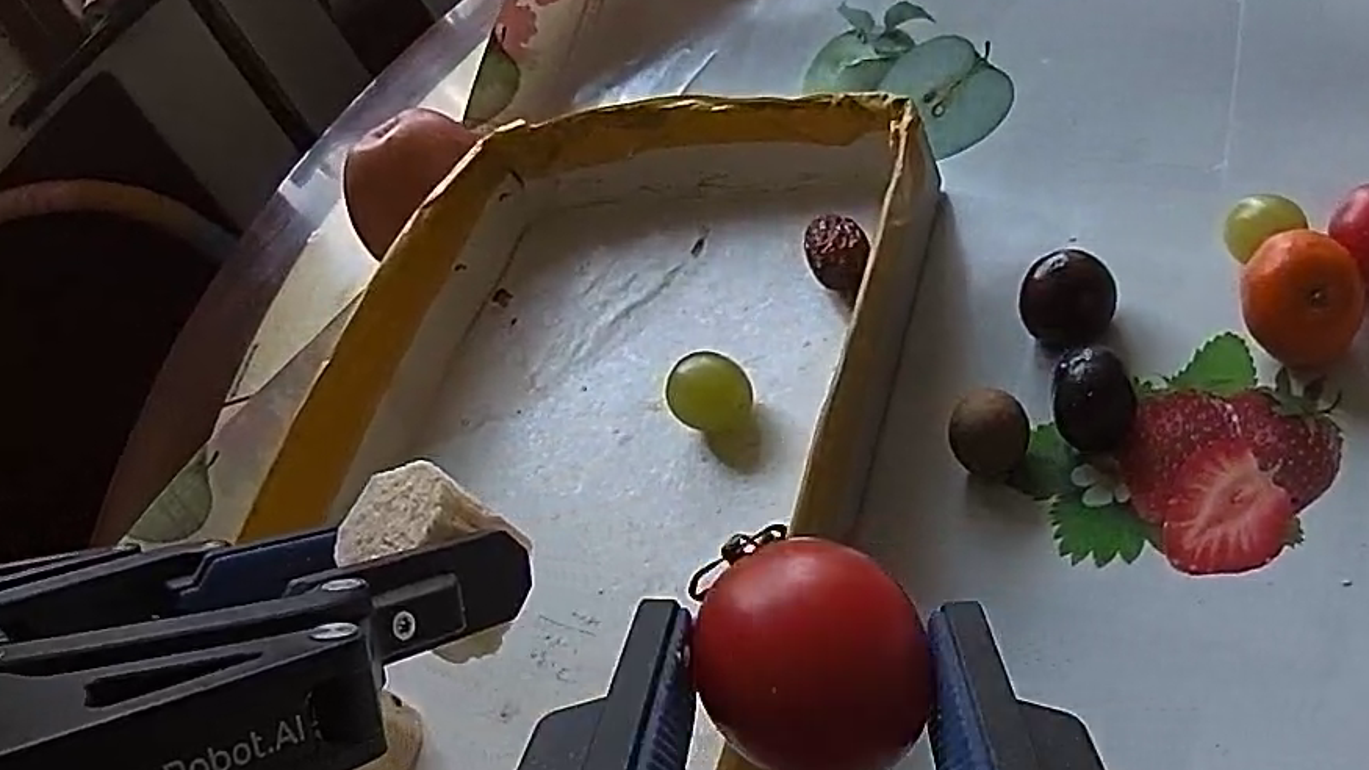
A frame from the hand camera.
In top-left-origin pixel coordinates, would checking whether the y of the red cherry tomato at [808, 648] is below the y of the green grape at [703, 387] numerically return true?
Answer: no
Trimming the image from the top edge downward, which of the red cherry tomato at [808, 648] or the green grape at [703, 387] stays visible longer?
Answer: the red cherry tomato
